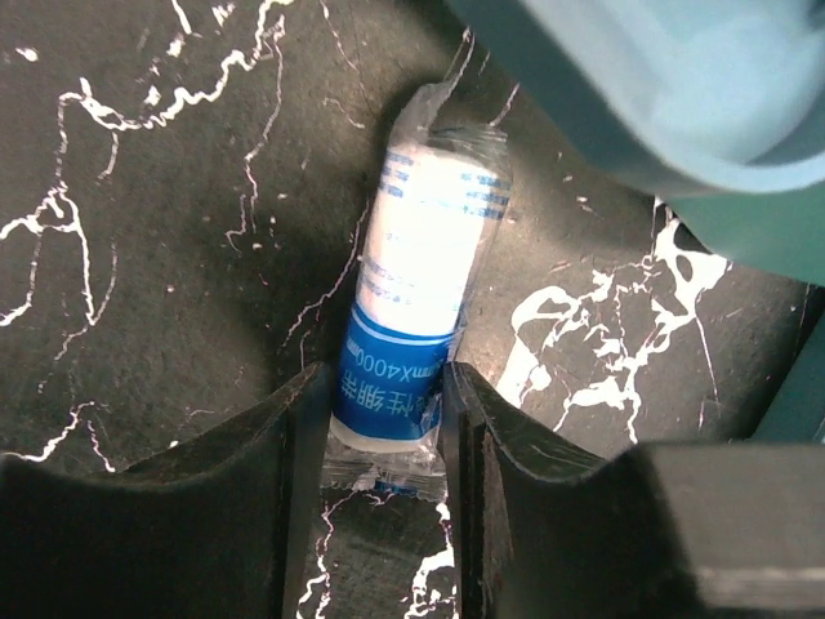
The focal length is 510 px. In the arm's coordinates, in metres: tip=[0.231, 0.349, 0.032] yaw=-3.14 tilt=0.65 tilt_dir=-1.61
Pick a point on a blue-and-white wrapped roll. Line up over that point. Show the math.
Blue-and-white wrapped roll: at (426, 258)
Where the gripper would land: (385, 371)
Error right in the image ≈ 0.010 m
Error up in the image ≈ 0.035 m
Image right, in the arm's axes = (cos(yaw), sin(yaw)) = (cos(-3.14), sin(-3.14)) = (-1.000, -0.002)
Image up, in the arm's axes = (-sin(yaw), cos(yaw)) = (0.002, -1.000)
Move = error right × image right + error up × image up = 0.010 × (-1.000, -0.002) + 0.035 × (0.002, -1.000) = (-0.010, -0.035) m
Goal = tip + move = (0.231, 0.349) + (-0.010, -0.035) = (0.221, 0.314) m
Distance to move = √((-0.010)² + (-0.035)²) = 0.036 m
Already lined up (within 0.02 m)? 0.036 ≥ 0.02, so no
